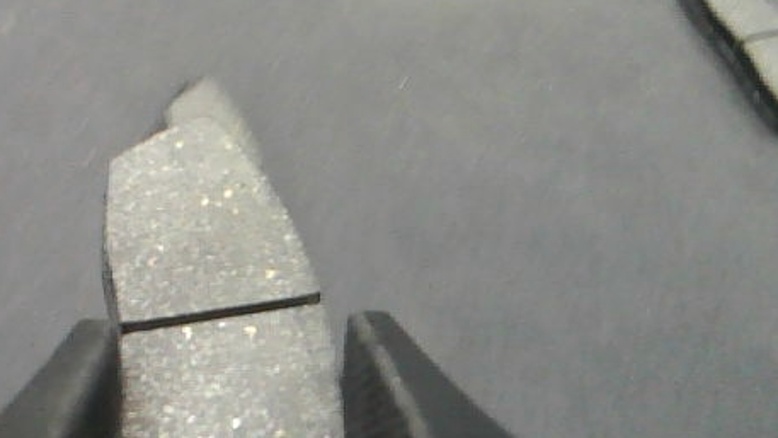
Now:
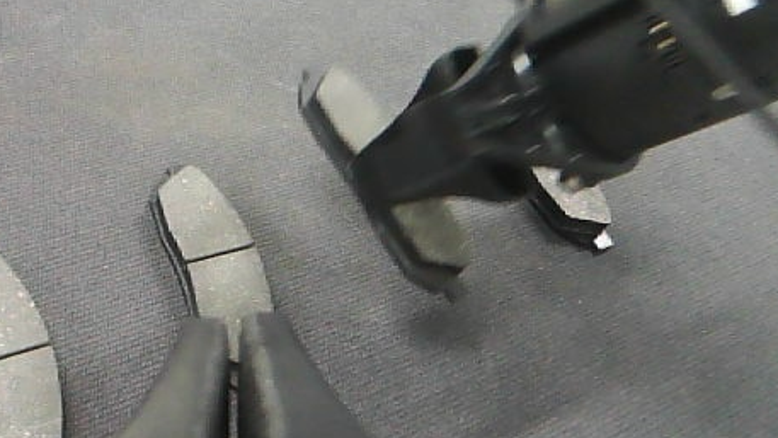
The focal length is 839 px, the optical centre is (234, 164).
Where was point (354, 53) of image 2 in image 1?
out of view
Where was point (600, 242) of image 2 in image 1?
out of view
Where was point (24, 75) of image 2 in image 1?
out of view
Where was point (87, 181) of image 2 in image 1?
[296, 35]
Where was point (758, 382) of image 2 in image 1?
out of view
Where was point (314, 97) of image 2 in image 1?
moved
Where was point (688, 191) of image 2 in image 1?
out of view
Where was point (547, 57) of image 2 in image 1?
out of view
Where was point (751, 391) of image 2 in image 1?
out of view
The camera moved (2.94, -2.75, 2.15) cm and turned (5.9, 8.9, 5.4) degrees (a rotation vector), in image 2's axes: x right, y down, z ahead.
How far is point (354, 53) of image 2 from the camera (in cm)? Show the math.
Same point in image 1: out of view, so can't triangulate
Estimated depth ≈ 47.1 cm
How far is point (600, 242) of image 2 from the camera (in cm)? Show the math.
Same point in image 1: out of view, so can't triangulate
Estimated depth ≈ 41.4 cm
